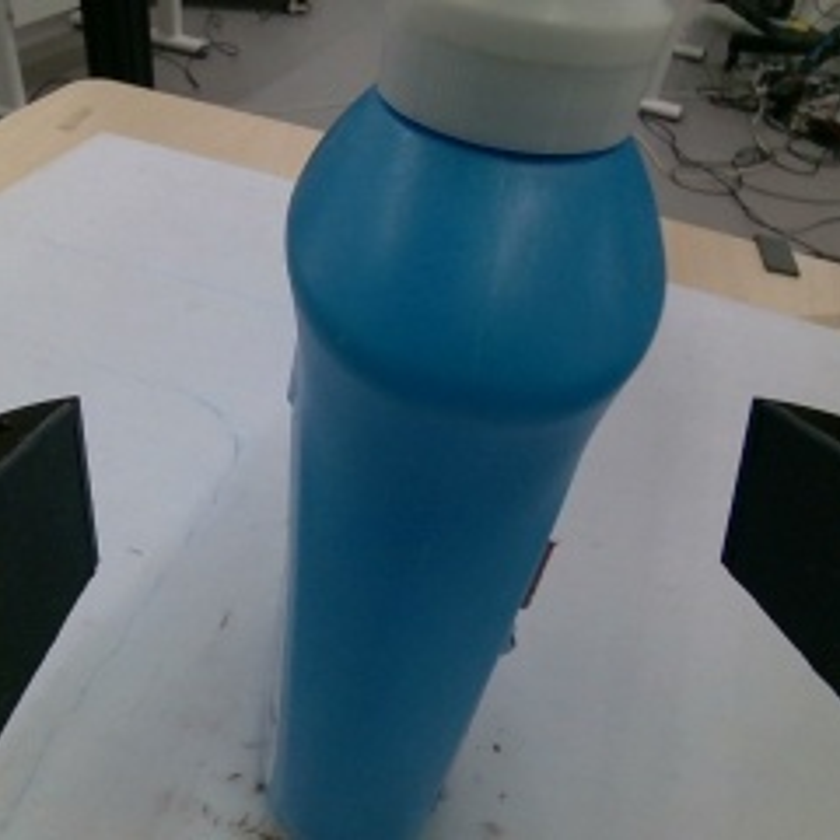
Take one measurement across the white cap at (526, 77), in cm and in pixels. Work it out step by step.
Physical size ~ 3.1 cm
Endpoints: (379, 77), (649, 77)
Size in the image = 649 - 379 = 270 px
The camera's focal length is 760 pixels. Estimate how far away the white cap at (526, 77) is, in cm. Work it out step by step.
Distance = focal length * physical size / size in the image = 760 * 3.1 / 270 = 8.7 cm
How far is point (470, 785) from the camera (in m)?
0.204
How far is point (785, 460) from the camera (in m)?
0.094
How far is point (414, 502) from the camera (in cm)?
10.0
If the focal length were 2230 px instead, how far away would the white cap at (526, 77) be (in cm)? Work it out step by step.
Distance = focal length * physical size / size in the image = 2230 * 3.1 / 270 = 25.6 cm
